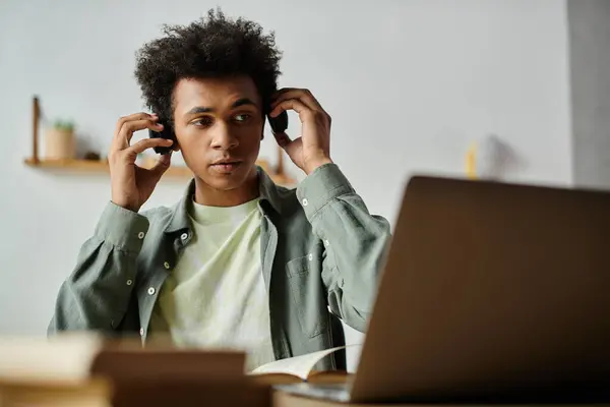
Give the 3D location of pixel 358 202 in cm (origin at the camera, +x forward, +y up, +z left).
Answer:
(117, 0, -8)

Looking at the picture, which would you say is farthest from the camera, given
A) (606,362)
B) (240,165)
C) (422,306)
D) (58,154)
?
(58,154)

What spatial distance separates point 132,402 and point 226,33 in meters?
1.18

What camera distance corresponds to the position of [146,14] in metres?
3.17

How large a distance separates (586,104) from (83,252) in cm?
280

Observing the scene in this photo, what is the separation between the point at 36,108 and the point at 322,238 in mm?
2182

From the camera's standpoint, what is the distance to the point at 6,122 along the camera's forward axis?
10.0 feet

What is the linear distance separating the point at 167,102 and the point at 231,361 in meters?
1.17

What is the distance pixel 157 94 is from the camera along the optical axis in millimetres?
1443

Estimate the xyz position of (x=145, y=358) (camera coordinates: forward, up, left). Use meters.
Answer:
(0.30, -0.06, 0.06)

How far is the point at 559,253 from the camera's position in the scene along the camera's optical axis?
0.38 meters

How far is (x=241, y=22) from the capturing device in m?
1.47

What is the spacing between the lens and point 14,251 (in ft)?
9.93

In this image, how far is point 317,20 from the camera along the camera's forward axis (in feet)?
10.8

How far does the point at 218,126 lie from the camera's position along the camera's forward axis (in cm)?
133

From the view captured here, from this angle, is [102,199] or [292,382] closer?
[292,382]

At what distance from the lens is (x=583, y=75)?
11.4 ft

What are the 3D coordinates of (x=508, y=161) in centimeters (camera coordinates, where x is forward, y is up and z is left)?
(343, 19, -92)

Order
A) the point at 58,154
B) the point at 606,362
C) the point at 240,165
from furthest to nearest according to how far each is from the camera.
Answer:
the point at 58,154, the point at 240,165, the point at 606,362

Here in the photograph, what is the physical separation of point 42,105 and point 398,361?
2951 mm

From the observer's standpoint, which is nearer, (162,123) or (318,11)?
(162,123)

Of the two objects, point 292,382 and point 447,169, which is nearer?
point 292,382

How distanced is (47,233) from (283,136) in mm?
1887
